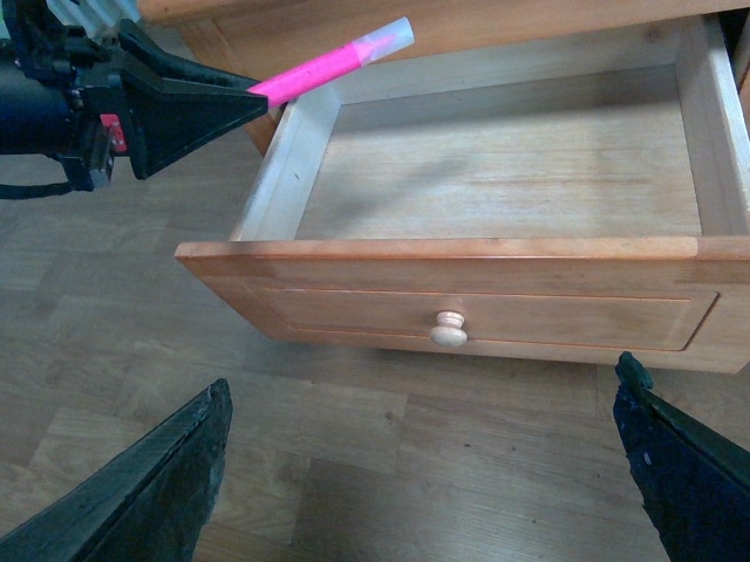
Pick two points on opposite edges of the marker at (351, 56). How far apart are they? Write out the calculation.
True size ≈ 9.6 cm
Edges: (263, 97), (411, 29)
Size in the image = √((411 - 263)² + (97 - 29)²) = 163 px
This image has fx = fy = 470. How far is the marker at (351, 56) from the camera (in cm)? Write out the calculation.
Depth = focal length × true size / size in the image = 470 × 9.6 / 163 = 27.7 cm
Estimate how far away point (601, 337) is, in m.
0.308
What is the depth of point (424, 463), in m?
0.608
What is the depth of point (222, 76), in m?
0.269
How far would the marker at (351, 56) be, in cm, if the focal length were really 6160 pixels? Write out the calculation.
Depth = focal length × true size / size in the image = 6160 × 9.6 / 163 = 362.8 cm
